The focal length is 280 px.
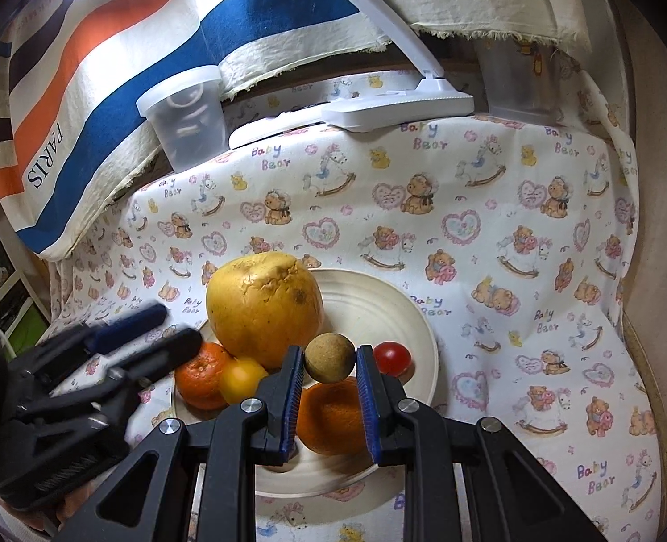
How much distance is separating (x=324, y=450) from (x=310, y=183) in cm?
20.5

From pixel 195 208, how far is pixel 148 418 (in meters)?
0.219

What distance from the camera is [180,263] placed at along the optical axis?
12.88 inches

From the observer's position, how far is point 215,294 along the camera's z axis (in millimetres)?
174

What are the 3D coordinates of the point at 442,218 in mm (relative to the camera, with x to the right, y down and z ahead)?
(97, -47, 228)

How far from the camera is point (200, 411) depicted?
168mm

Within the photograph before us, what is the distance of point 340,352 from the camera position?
0.113 m

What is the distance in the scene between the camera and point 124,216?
0.294 metres

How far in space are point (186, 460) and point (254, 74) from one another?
0.992ft

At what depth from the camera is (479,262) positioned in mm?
228

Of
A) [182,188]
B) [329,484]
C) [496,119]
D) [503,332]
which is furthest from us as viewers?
[182,188]

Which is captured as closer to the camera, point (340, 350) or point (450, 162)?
point (340, 350)

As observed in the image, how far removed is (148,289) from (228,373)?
0.931 feet

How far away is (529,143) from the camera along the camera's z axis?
168 mm

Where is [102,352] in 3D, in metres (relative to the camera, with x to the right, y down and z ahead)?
(-0.135, 0.046, 0.112)

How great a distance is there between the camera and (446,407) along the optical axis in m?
0.150

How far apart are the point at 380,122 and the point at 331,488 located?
236 mm

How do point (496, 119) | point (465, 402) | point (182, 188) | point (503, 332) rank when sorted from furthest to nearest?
point (182, 188) > point (503, 332) > point (496, 119) > point (465, 402)

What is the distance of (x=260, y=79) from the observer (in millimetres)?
220

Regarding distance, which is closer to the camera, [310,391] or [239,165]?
[310,391]

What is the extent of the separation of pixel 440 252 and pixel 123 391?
0.840ft

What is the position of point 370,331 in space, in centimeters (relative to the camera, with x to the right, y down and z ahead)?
(3.0, 4.8, 21.0)

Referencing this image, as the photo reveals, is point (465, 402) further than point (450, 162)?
No
